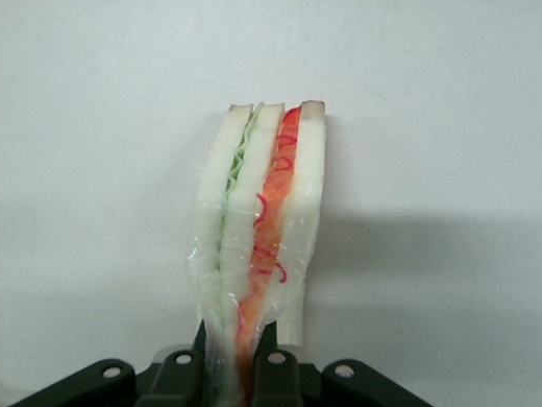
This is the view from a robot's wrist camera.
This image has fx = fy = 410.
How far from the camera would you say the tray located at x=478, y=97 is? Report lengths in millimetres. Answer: 202 mm.
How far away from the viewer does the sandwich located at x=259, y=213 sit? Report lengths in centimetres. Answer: 14.4 cm.
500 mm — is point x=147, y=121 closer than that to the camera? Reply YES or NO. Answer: YES.
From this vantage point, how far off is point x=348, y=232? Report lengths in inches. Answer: 8.5 in.
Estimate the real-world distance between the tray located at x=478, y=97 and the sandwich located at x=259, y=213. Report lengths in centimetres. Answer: 13.6 cm.
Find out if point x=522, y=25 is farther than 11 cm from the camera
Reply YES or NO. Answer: YES.
